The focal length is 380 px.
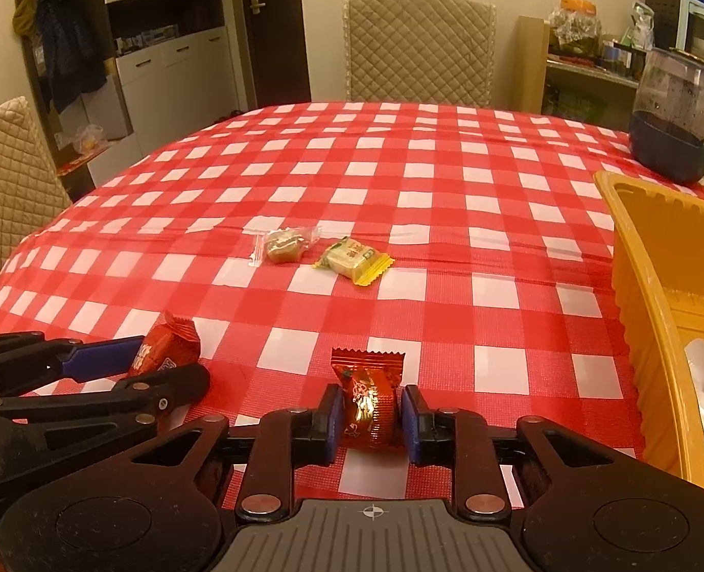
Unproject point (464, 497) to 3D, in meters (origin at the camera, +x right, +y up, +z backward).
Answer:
(0.019, -0.037, -0.057)

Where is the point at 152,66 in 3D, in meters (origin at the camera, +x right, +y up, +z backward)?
(-1.233, 1.350, -1.822)

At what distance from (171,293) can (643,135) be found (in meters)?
0.520

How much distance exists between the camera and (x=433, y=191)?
12.18 inches

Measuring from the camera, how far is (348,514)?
0.177 feet

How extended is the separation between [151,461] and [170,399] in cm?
8.7

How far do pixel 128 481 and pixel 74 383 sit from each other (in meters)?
0.184

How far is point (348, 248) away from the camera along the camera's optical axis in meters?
0.239

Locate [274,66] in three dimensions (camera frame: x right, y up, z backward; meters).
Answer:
(-0.653, 1.792, -2.711)

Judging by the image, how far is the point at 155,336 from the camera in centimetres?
16.4

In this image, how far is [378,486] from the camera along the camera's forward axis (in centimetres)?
13.9

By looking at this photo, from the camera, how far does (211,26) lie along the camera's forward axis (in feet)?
7.561

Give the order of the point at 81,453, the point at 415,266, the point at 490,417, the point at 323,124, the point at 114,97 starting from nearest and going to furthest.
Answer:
the point at 81,453, the point at 490,417, the point at 415,266, the point at 323,124, the point at 114,97

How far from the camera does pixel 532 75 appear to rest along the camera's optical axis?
82.7 cm

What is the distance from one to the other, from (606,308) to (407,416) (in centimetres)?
16.6

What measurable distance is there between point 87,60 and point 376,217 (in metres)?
2.176

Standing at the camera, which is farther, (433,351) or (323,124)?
(323,124)

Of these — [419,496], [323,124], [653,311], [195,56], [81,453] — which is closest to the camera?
[81,453]

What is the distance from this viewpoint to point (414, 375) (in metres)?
0.179

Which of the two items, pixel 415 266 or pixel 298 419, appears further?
pixel 415 266

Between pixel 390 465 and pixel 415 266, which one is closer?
pixel 390 465

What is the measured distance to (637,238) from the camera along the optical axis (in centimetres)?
14.4

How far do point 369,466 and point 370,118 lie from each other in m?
0.440
